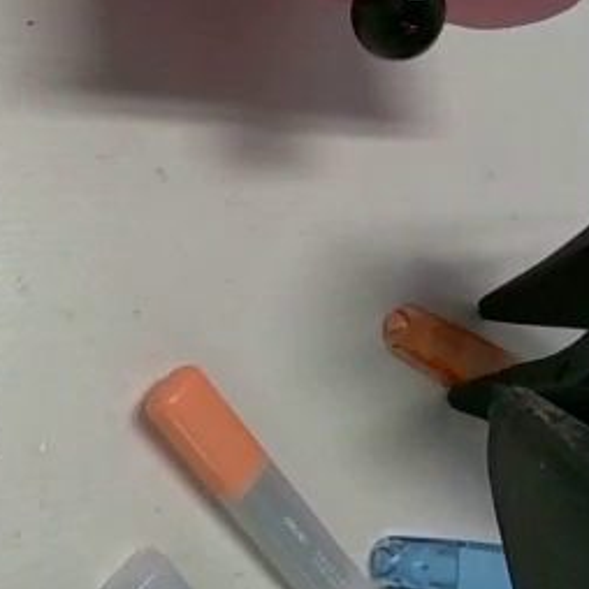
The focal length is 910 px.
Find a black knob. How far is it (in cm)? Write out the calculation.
Pixel: (397, 3)
Opposite edges: (351, 11), (444, 11)
Size in pixels = 444 - 351 = 93 px
True size ~ 2.9 cm
Depth = focal length * true size / size in pixels = 910 * 2.9 / 93 = 28.4 cm
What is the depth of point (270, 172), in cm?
36.0
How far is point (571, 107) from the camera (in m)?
0.50
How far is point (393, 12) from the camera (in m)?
0.28
